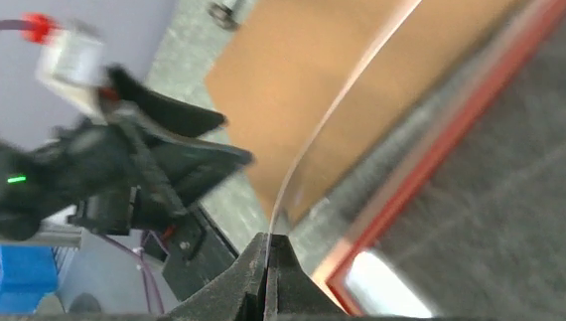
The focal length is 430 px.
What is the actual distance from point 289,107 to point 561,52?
0.290 metres

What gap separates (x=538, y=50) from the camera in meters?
0.350

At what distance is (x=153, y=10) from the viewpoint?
805 mm

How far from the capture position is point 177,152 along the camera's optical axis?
1.152ft

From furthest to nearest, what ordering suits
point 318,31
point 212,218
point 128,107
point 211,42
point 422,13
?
point 211,42 → point 212,218 → point 318,31 → point 422,13 → point 128,107

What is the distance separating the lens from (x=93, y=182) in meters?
0.363

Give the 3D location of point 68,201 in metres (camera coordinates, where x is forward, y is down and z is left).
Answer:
(0.365, 0.035, 0.182)

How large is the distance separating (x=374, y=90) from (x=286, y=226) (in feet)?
0.596

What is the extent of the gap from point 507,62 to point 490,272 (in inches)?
6.95

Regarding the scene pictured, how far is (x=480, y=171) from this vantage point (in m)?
0.363

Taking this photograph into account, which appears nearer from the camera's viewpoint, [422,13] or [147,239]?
[422,13]

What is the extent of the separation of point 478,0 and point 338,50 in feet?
0.512

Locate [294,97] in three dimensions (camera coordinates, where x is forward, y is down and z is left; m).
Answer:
(0.534, -0.076, -0.014)

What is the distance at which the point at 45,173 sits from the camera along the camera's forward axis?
0.342 m

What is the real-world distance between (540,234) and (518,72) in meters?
0.134

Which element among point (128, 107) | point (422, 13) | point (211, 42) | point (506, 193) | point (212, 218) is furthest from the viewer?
point (211, 42)

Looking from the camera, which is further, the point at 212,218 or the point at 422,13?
the point at 212,218

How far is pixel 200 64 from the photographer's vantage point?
0.705 meters

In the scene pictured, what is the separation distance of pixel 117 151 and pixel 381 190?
0.809 feet

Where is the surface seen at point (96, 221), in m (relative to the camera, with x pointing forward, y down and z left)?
(0.563, 0.080, 0.244)

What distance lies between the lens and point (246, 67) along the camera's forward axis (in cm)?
61.2

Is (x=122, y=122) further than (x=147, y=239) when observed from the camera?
No

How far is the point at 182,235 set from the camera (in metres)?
0.638
